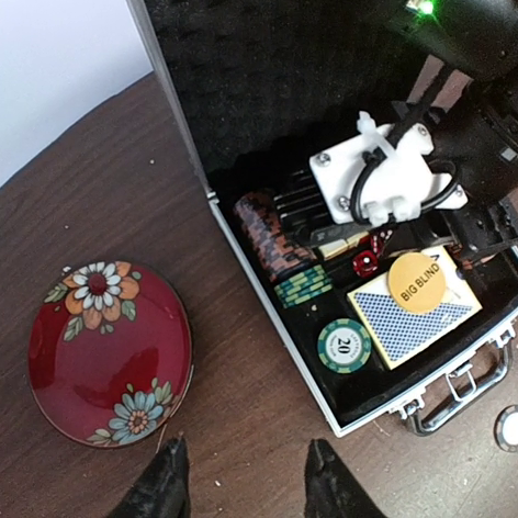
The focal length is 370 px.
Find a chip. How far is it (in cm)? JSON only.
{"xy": [344, 339], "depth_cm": 25.7}
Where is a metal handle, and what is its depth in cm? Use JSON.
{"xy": [463, 396], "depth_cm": 23.5}
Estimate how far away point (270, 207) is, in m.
0.28
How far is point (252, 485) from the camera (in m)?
0.24
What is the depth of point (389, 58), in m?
0.24
